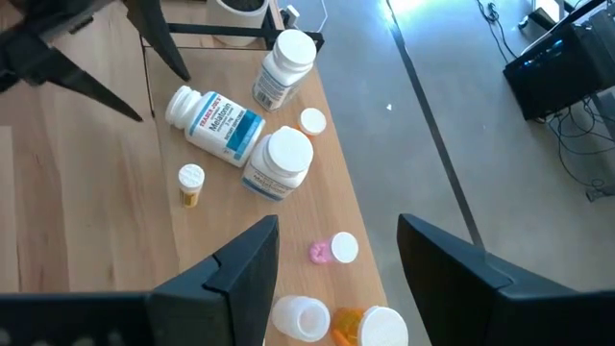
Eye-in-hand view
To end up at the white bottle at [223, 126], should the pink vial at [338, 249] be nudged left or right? Left
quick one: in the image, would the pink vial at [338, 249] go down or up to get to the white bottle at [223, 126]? Up
